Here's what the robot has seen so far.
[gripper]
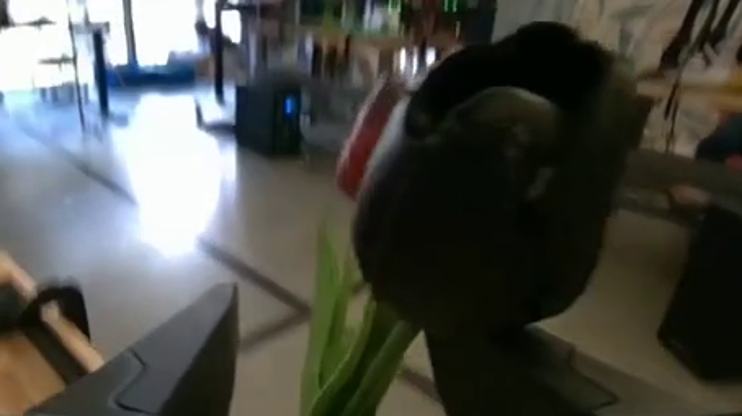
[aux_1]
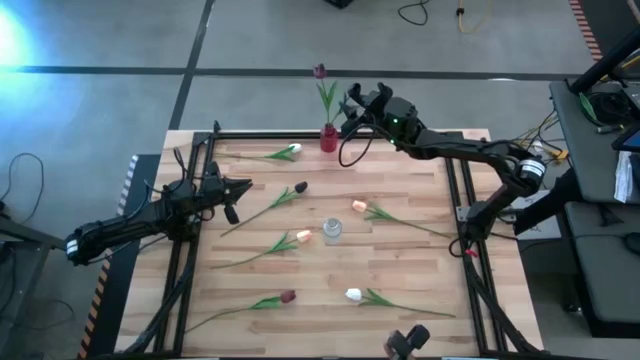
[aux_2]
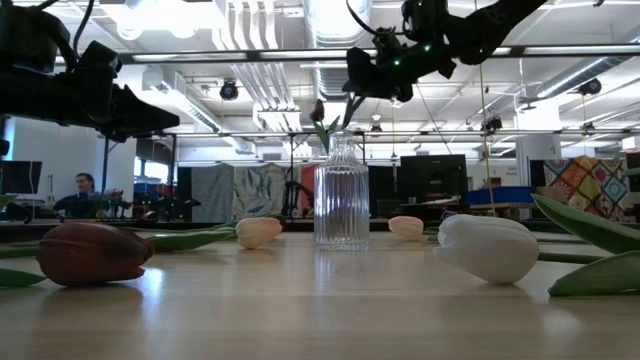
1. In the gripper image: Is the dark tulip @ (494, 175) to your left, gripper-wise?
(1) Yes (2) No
(2)
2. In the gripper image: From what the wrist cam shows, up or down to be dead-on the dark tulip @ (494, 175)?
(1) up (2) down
(1)
